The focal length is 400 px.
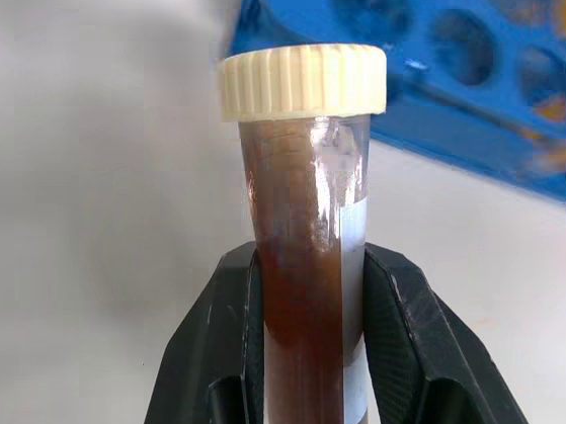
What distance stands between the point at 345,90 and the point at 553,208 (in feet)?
0.612

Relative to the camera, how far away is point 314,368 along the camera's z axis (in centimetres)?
8.7

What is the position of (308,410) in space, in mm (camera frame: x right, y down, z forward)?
(6, 45, 90)

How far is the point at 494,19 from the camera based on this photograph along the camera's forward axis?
14.9 centimetres

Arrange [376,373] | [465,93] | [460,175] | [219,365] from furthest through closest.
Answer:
1. [460,175]
2. [465,93]
3. [376,373]
4. [219,365]

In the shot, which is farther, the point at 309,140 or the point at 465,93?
the point at 465,93

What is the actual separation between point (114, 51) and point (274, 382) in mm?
128

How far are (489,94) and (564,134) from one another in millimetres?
36

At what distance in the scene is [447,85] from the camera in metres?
0.138

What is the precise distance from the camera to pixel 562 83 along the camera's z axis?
0.506 ft

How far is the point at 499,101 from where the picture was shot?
143 millimetres

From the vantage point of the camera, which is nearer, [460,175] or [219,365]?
[219,365]

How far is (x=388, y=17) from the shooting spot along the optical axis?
13.4 centimetres

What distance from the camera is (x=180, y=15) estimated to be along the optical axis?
0.157m

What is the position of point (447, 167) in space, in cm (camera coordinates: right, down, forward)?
(7.6, -2.1, 18.9)

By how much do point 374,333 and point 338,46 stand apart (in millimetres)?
56

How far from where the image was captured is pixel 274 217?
0.081m

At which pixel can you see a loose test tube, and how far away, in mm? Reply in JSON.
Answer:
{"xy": [304, 281], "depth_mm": 82}
